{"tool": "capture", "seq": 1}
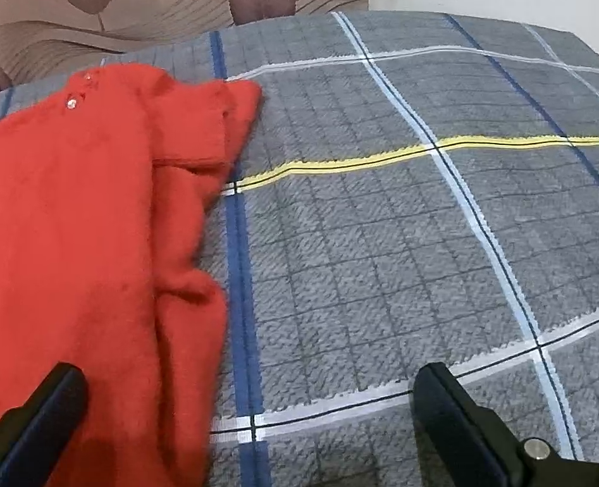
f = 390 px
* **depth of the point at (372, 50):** 25.8 cm
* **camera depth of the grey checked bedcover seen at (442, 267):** 14.3 cm
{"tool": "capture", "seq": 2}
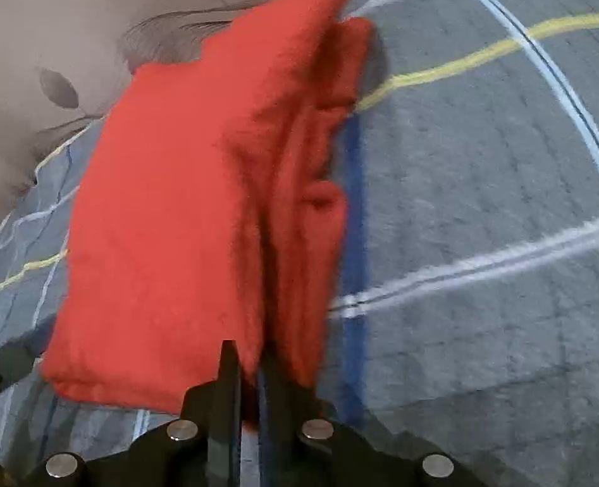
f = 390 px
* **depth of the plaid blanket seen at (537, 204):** 11.3 cm
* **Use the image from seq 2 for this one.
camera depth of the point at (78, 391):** 18.4 cm
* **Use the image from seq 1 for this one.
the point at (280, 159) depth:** 18.8 cm
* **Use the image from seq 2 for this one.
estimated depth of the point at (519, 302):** 10.1 cm
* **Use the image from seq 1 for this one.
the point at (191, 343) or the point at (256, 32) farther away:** the point at (256, 32)
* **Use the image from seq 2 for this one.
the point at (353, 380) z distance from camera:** 11.7 cm
